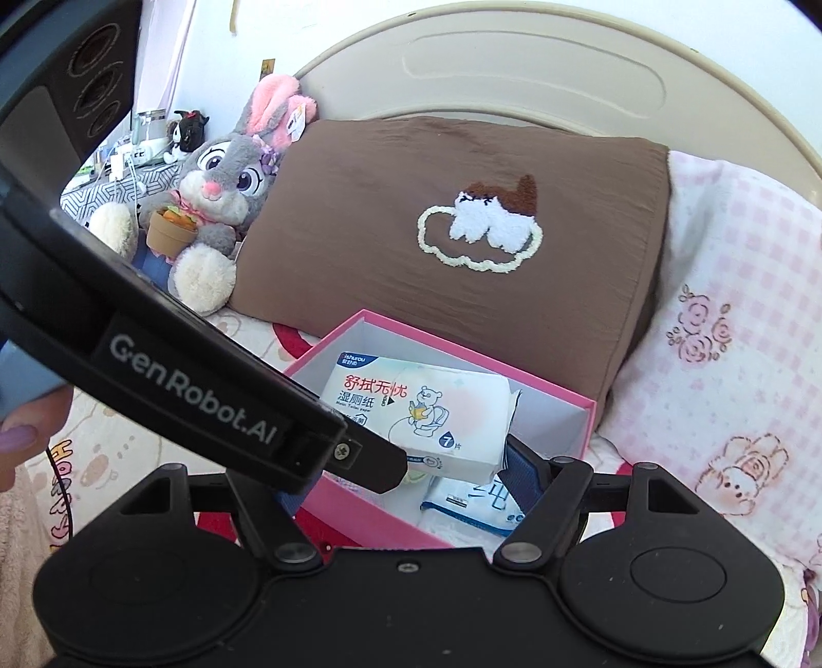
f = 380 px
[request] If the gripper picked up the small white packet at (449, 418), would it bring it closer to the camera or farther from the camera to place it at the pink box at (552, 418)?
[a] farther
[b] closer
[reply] a
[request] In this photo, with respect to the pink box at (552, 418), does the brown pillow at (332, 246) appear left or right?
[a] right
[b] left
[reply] b
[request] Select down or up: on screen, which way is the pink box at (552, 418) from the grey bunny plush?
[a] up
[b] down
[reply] b
